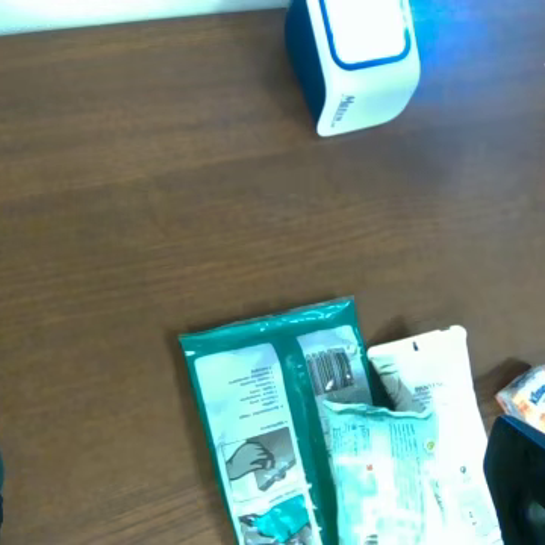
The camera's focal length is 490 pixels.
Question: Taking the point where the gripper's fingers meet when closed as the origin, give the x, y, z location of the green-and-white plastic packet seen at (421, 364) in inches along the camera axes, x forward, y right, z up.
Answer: (11.0, 5.3, -1.4)

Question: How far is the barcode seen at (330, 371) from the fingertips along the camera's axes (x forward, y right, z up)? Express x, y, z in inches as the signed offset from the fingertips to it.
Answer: (11.0, 2.5, -1.6)

